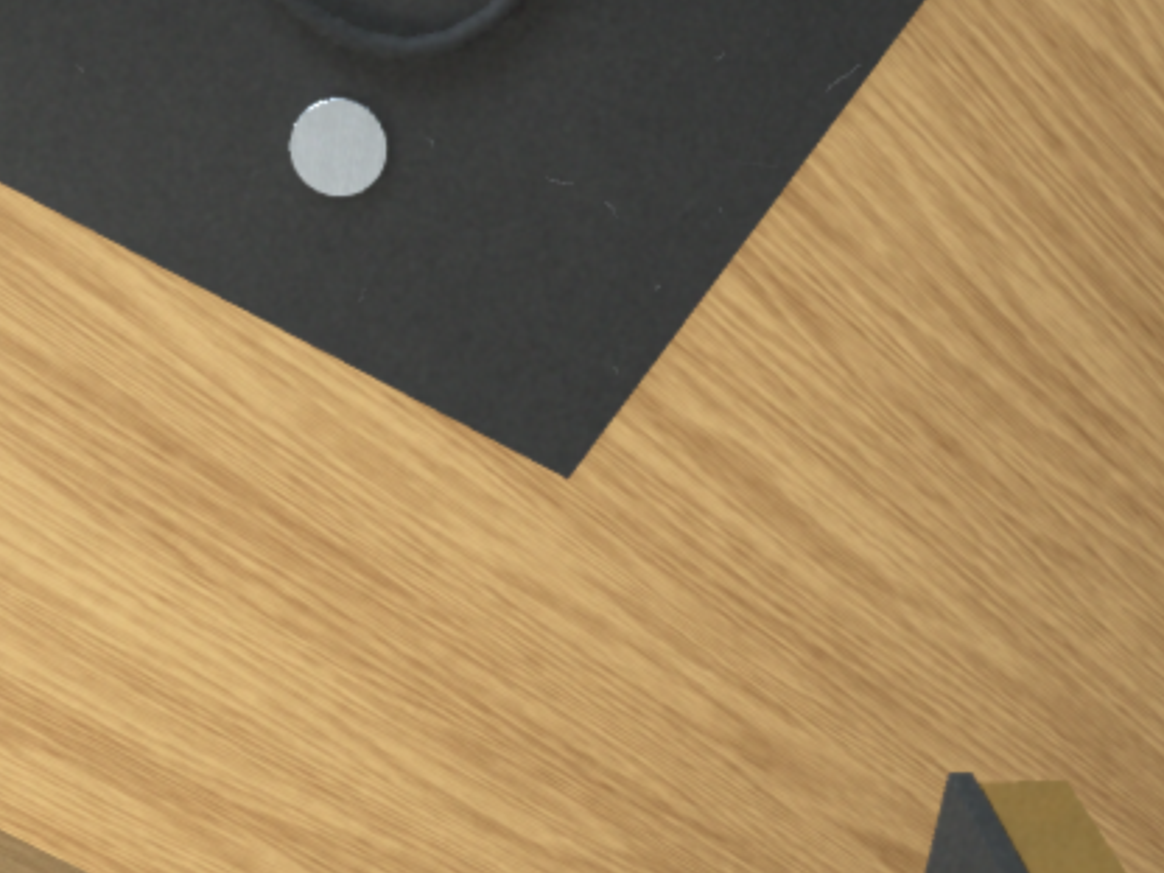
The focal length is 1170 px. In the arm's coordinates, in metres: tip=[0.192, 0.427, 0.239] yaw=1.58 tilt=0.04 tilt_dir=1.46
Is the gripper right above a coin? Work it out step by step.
Coin: pixel (339, 146)
Going straight down, the gripper lands at: (378, 175)
Offset right in the image ~ -0.009 m
Offset up in the image ~ 0.008 m
Image right, in the arm's axes = (cos(yaw), sin(yaw)) = (cos(1.58), sin(1.58)) = (-0.009, 1.000)
Image up, in the arm's axes = (-sin(yaw), cos(yaw)) = (-1.000, -0.009)
Move = offset right * image right + offset up * image up = -0.009 * (-0.009, 1.000) + 0.008 * (-1.000, -0.009) = (-0.008, -0.009) m
Goal = tip + move = (0.192, 0.427) + (-0.008, -0.009) = (0.184, 0.418) m
Distance to move = sqrt((-0.008)**2 + (-0.009)**2) = 0.012 m
Lined up (within 0.02 m)? 0.012 < 0.02, so yes
